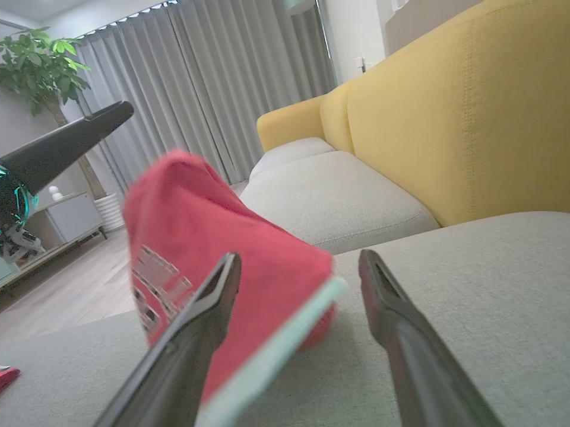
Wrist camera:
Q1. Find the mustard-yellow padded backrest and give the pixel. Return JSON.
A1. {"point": [480, 118]}

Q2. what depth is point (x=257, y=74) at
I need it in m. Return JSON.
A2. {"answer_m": 3.46}

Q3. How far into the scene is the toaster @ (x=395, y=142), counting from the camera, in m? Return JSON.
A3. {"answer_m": null}

